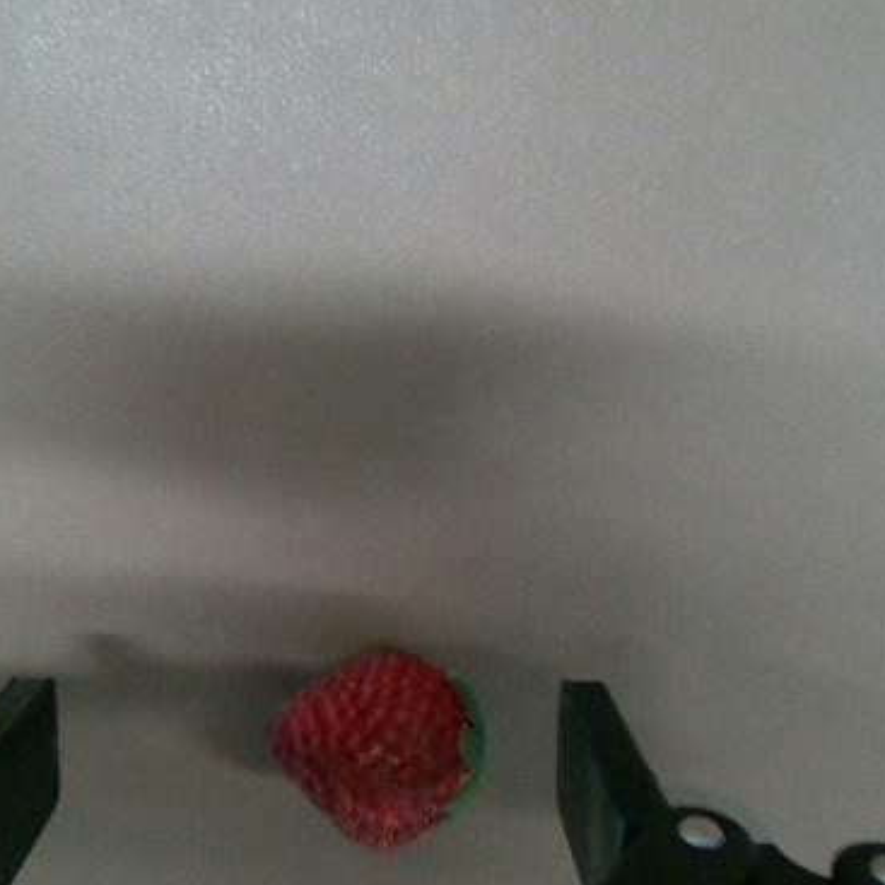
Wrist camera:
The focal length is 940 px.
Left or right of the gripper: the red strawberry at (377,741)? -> right
